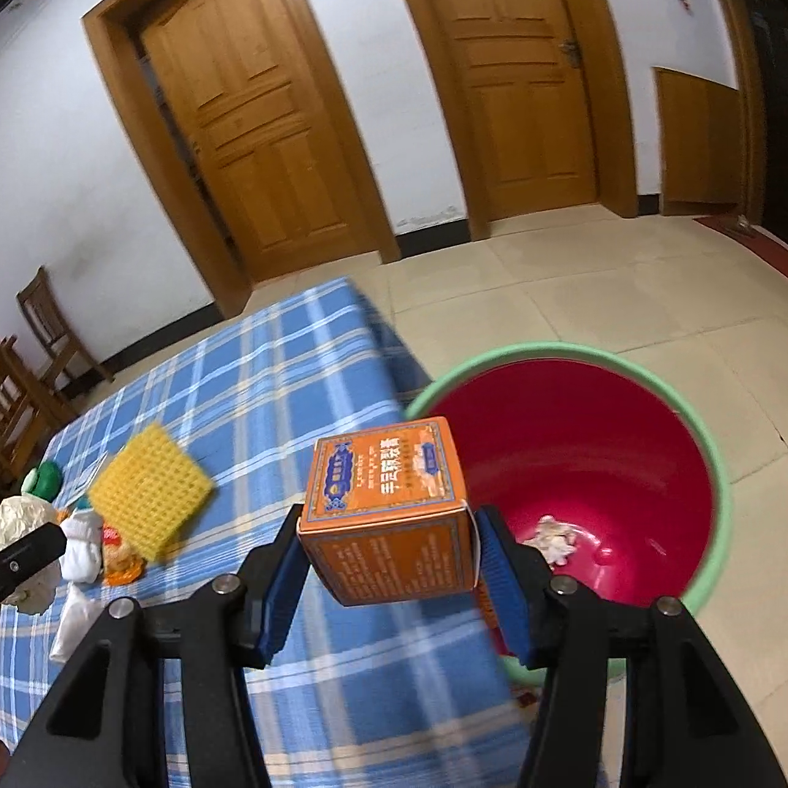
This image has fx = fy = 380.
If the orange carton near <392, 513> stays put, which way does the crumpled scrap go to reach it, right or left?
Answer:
left
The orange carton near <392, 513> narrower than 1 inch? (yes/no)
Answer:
no
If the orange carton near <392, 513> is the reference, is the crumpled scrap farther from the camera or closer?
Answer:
farther
